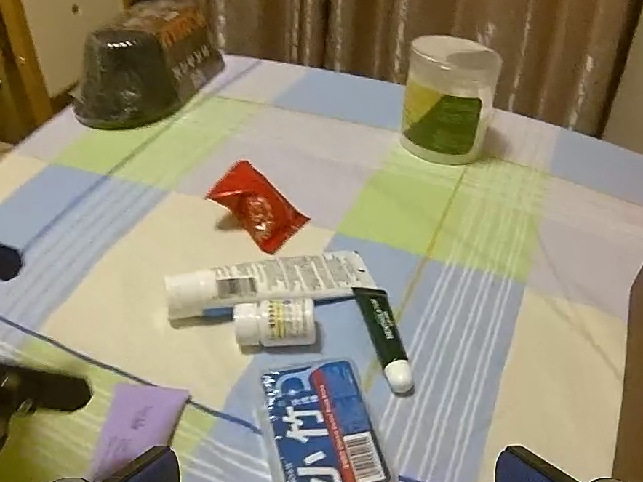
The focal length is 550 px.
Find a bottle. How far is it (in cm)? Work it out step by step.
Position in the image: (266, 321)
Opposite edges: (234, 326), (315, 320)
Size in pixels = √((315 − 234)² + (326 − 320)²) = 81 px
True size ≈ 4.7 cm
Distance from the camera = focal length × true size ÷ size in pixels = 550 × 4.7 ÷ 81 = 31.9 cm
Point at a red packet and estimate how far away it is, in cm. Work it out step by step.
Position in the image: (242, 190)
Opposite edges: (223, 176), (289, 237)
Size in pixels = √((289 − 223)² + (237 − 176)²) = 90 px
True size ≈ 6.7 cm
Distance from the camera = focal length × true size ÷ size in pixels = 550 × 6.7 ÷ 90 = 40.9 cm
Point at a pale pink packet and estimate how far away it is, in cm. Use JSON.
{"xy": [145, 414], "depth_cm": 27.8}
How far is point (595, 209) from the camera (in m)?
0.443
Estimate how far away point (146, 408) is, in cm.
28.1
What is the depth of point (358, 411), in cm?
26.5
